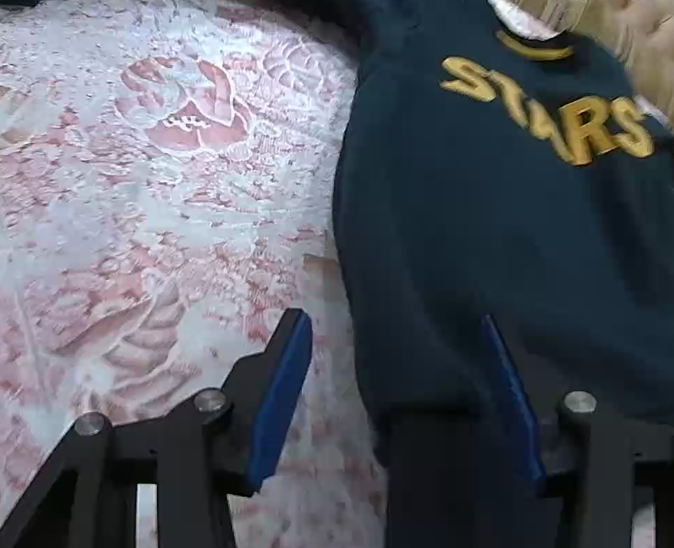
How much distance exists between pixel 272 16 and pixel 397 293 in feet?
0.69

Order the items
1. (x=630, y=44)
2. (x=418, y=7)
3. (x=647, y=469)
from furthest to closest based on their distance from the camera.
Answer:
(x=630, y=44) → (x=418, y=7) → (x=647, y=469)

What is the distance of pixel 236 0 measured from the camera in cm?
23.6

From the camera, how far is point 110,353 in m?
0.12

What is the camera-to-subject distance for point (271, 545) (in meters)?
0.11

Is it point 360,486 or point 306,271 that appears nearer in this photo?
point 360,486

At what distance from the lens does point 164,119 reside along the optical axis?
173 millimetres

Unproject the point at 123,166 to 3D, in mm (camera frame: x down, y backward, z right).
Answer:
(-40, -155, -88)

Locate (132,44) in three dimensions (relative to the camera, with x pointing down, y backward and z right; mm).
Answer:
(-115, -184, -113)

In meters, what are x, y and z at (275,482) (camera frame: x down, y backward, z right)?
(0.067, -0.125, -0.021)

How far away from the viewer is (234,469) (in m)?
0.07

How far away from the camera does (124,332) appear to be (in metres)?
0.13

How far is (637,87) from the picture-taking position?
754mm

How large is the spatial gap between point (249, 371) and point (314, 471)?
5.6 cm

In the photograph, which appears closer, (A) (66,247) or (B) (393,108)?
(A) (66,247)

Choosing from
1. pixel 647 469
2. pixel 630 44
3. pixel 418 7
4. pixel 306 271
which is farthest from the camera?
pixel 630 44

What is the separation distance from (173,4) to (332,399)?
23.7 centimetres

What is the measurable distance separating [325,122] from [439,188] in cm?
7.0

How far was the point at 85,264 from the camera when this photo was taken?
0.13m

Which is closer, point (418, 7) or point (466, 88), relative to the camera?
point (466, 88)

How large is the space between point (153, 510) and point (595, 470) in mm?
116

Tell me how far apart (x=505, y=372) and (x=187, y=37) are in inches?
8.84

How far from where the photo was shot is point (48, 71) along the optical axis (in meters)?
0.16
